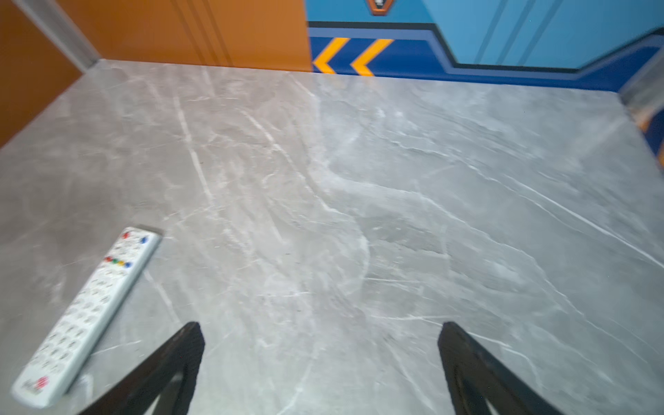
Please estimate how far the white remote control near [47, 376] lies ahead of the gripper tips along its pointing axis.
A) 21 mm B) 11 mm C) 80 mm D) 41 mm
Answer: C
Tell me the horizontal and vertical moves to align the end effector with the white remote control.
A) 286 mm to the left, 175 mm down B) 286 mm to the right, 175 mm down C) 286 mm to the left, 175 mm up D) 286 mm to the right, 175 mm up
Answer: A
